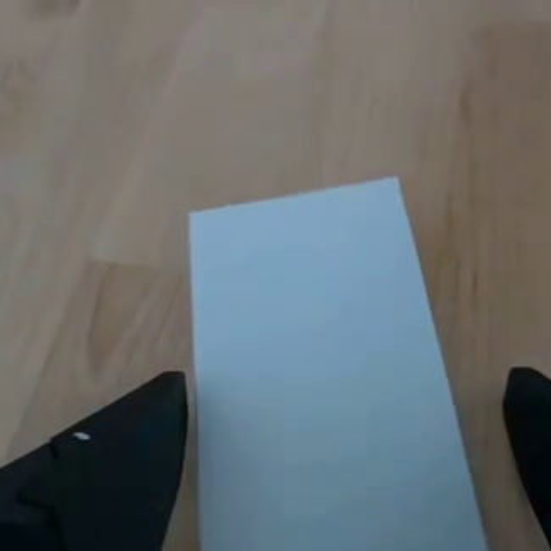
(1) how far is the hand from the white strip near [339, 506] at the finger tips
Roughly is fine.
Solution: It's 2 centimeters.
